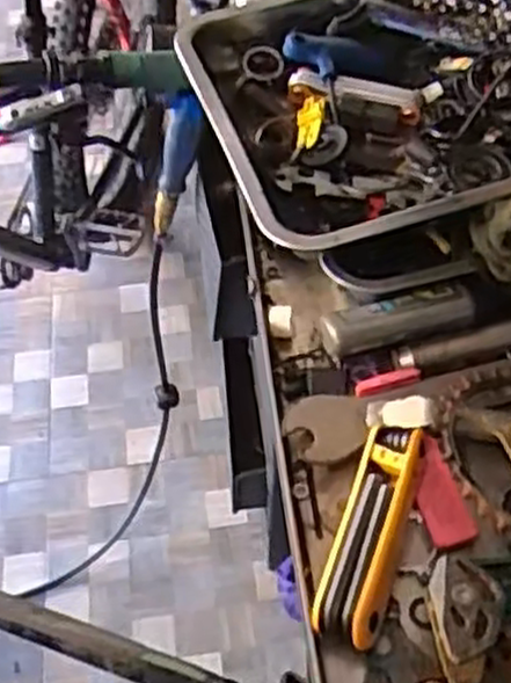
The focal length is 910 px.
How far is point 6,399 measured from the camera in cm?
160.6

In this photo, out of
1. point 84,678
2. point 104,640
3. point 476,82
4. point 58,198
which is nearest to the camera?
point 104,640

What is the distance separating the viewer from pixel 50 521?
4.854 feet

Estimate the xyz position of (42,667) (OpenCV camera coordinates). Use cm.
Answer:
(-30.8, 46.9, 134.3)

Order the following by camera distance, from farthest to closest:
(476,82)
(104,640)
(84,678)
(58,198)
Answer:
(58,198), (84,678), (476,82), (104,640)

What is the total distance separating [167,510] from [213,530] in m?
0.087

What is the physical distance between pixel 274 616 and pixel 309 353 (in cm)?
84.6

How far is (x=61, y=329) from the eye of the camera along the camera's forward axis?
1673 mm

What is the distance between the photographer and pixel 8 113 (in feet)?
2.325

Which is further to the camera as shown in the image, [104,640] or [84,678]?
[84,678]

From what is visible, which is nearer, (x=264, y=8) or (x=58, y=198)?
(x=264, y=8)

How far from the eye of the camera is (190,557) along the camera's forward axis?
4.775 feet

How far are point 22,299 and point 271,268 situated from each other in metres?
1.109

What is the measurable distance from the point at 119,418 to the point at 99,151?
1.901 ft

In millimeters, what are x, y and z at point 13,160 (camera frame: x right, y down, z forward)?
(-511, -382, 1889)

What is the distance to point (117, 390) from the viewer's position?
161.4 cm

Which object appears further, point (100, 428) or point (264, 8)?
point (100, 428)

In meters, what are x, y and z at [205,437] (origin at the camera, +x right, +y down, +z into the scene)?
(-0.084, 0.160, 1.540)

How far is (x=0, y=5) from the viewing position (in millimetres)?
2094

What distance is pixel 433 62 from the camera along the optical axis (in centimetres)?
72.1

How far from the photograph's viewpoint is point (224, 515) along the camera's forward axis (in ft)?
4.780

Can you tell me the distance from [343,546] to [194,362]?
3.481 feet

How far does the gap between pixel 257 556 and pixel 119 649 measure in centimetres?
81.8
